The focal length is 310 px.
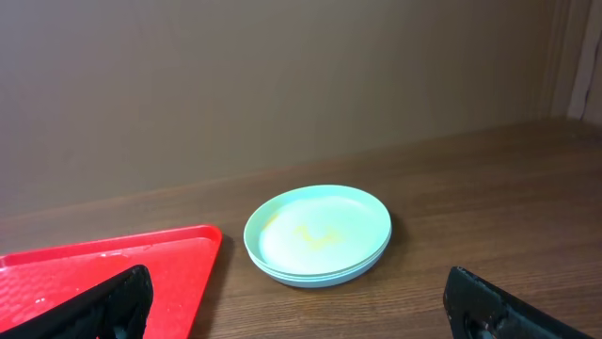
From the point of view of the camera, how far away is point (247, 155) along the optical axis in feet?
2.041

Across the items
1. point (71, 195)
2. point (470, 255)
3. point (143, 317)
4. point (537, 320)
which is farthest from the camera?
point (71, 195)

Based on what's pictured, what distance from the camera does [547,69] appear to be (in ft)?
1.883

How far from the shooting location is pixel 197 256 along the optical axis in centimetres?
40.6

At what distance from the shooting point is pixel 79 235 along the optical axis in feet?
1.701

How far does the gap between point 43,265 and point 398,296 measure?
0.504 m

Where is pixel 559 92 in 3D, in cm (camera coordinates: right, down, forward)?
(51.3, -14.8, 59.4)

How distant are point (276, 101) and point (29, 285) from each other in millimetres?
464

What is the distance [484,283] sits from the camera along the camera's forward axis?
0.079m

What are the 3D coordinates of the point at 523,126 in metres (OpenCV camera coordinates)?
(0.445, -0.082, 0.598)

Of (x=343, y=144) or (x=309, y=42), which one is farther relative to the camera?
(x=343, y=144)

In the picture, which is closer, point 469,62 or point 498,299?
point 498,299

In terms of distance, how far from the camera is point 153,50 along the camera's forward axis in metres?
0.530

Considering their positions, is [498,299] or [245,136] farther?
[245,136]

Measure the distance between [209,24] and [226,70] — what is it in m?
0.079

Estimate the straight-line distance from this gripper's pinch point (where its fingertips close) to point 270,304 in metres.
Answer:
0.248

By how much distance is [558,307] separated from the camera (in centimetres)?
25.9

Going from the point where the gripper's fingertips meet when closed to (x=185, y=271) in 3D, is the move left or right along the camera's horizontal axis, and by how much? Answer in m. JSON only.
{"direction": "left", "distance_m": 0.142}

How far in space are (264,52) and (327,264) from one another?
1.248 ft

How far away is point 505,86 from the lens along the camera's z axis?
58.4cm

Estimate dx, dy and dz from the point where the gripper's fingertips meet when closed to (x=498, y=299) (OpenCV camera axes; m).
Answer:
(0.047, -0.004, -0.024)

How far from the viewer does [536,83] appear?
58.4cm

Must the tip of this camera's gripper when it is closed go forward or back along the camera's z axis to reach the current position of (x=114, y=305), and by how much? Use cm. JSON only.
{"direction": "back", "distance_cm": 1.9}

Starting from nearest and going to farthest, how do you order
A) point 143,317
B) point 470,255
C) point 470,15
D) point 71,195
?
point 143,317
point 470,255
point 470,15
point 71,195

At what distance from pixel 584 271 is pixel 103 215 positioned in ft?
2.296

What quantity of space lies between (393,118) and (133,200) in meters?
0.546

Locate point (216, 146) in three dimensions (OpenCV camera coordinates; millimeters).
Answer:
(-163, -44, 612)
